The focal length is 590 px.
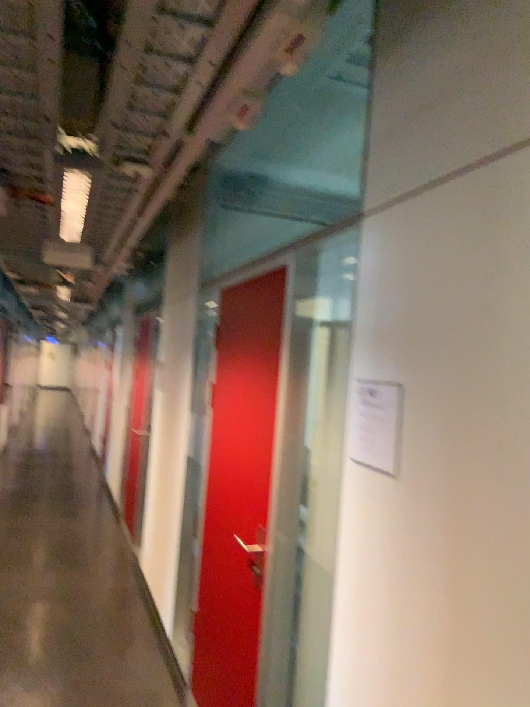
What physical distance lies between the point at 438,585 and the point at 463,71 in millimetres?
1088

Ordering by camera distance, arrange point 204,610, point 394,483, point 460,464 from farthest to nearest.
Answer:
point 204,610
point 394,483
point 460,464

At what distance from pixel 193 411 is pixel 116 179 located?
7.17ft

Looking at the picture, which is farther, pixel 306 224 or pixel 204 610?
pixel 306 224

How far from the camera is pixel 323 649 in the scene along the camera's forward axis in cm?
191

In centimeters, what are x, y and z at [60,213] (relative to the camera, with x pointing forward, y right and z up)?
(209, -72, 47)

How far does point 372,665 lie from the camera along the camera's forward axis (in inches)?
57.5

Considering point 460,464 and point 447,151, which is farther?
point 447,151

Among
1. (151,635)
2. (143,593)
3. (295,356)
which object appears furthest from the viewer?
(143,593)

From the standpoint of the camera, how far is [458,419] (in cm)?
116

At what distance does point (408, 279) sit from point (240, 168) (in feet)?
8.27

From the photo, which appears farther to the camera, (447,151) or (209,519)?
(209,519)

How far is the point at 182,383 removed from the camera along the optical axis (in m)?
4.15

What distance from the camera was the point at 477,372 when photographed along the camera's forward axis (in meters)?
1.12

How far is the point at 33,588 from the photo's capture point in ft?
14.0

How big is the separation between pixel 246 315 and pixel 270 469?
0.78 metres

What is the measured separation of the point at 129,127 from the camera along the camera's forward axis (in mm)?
1488

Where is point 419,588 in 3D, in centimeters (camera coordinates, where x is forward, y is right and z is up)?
(126, 33, -52)

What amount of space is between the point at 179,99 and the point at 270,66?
0.28 meters

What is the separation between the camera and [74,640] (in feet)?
11.7

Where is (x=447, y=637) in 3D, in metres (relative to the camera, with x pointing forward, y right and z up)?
(1.16, 0.36, -0.58)

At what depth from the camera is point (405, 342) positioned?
1396 millimetres

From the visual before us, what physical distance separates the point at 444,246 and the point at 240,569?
1767 millimetres
